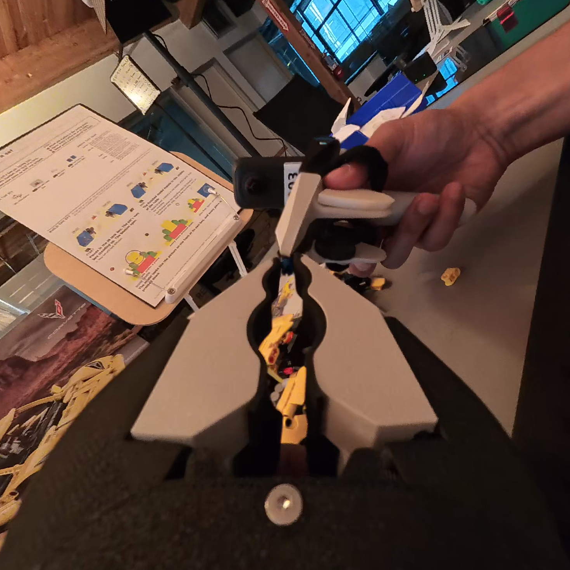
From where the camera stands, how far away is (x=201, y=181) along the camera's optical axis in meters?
0.65

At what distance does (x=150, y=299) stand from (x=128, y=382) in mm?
494

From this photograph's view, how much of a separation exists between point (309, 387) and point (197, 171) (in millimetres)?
664

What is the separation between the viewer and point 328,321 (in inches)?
3.70

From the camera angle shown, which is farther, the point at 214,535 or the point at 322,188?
the point at 322,188

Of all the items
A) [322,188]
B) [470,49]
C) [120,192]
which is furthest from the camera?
[470,49]

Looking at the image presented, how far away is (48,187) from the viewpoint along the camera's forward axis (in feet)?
1.93

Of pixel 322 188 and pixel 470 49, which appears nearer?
pixel 322 188

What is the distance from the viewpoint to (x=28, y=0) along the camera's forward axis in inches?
124.43

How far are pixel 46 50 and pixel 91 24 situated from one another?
2.285ft

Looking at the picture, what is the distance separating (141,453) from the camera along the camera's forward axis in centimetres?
6.1

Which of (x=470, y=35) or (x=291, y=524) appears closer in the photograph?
(x=291, y=524)

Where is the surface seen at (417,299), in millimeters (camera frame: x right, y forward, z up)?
(115, 267, -13)

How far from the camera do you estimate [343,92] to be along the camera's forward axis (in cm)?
411.2

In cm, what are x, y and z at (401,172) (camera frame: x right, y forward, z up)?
(8.4, 22.2, 8.0)

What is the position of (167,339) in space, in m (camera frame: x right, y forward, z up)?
(-0.032, 0.088, -0.015)

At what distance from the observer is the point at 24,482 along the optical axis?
1.324 feet

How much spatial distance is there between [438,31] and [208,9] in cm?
527.2

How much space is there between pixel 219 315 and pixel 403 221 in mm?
163

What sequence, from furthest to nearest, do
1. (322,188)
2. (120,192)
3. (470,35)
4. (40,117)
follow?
(40,117) → (470,35) → (120,192) → (322,188)

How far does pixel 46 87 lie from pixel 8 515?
4671 mm

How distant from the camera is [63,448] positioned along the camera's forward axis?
0.06 m

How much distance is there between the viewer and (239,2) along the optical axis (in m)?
5.03
